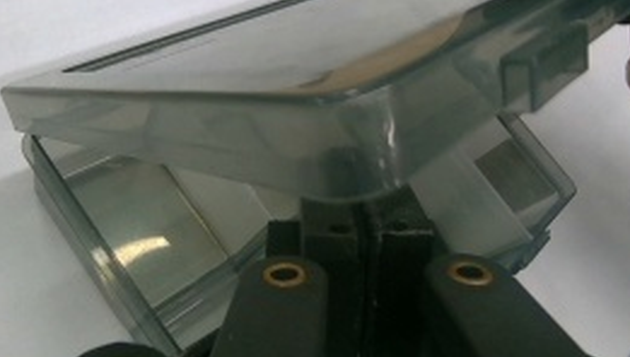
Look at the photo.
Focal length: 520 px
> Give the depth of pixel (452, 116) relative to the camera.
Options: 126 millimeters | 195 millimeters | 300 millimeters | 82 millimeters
82 millimeters
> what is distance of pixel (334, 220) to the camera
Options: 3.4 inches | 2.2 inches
3.4 inches
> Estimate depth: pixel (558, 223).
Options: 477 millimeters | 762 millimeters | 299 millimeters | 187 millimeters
299 millimeters
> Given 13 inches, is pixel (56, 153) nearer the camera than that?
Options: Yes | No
Yes
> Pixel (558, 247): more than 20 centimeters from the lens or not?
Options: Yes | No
Yes
